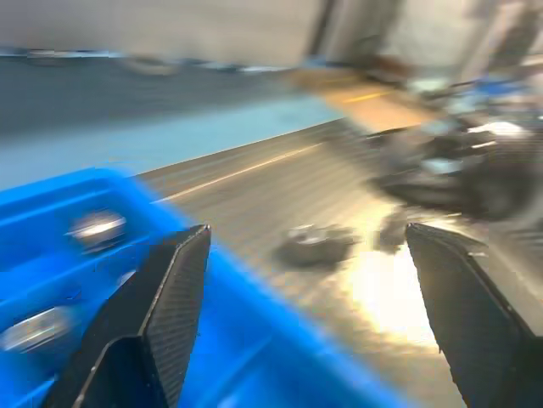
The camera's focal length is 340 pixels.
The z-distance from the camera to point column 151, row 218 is twenty-four centimetres.
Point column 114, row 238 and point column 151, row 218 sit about three centimetres from each other.
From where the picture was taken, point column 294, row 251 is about thirty-two centimetres away.
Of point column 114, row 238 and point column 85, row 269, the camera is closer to point column 85, row 269.
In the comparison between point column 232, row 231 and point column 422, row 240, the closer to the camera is point column 422, row 240.
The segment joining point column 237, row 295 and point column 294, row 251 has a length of twelve centimetres.
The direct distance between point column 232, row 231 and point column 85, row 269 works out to fifteen centimetres.
